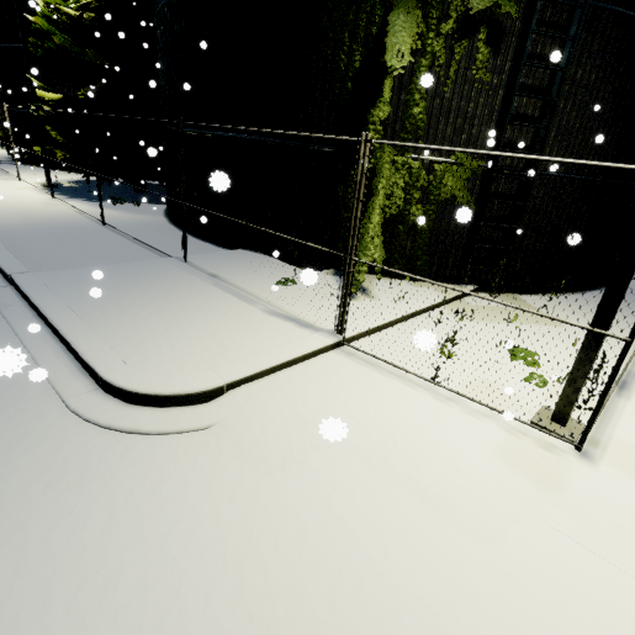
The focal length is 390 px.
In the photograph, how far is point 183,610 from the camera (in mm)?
2712

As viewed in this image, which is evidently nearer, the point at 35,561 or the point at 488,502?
the point at 35,561

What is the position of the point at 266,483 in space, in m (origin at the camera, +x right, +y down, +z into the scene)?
(-0.49, 1.63, 3.81)

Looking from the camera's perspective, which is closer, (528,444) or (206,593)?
(206,593)

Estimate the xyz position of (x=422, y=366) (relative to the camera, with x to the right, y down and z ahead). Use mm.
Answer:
(1628, 780, 6057)

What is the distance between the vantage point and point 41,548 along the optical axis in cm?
303

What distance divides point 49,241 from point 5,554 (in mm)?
9955

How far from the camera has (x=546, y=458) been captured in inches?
171

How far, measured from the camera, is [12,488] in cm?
351

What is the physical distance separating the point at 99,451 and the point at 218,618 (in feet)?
7.02

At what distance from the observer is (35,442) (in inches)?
160

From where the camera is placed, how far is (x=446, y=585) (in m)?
3.03

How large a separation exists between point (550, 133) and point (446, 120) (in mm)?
2388

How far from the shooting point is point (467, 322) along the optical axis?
800cm

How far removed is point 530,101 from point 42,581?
1065 centimetres

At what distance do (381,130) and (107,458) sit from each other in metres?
7.89

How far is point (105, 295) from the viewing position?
278 inches

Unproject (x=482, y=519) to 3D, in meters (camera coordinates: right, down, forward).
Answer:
(1.54, 1.89, 3.58)

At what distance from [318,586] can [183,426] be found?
2244 mm

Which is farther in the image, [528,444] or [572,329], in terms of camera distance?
[572,329]

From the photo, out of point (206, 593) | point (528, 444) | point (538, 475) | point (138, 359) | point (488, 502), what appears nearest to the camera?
point (206, 593)

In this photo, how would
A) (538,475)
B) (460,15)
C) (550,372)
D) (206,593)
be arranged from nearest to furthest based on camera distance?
(206,593) → (538,475) → (550,372) → (460,15)

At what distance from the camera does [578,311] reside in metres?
9.43
